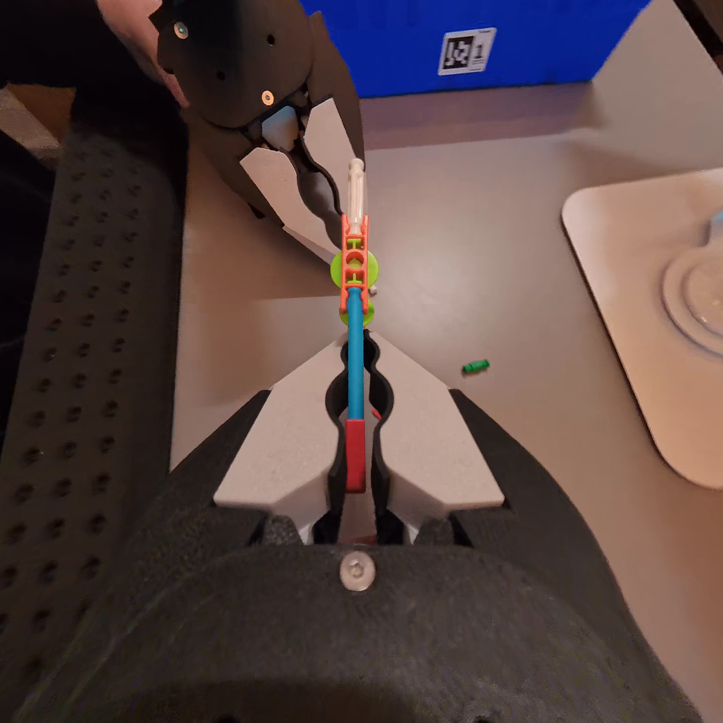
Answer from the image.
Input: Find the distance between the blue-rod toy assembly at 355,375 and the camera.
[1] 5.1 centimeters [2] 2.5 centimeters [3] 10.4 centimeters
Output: 3
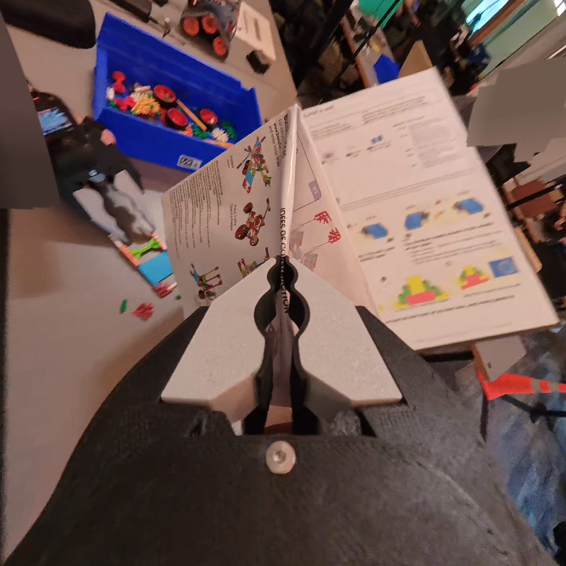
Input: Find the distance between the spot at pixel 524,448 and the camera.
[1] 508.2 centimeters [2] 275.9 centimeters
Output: 2
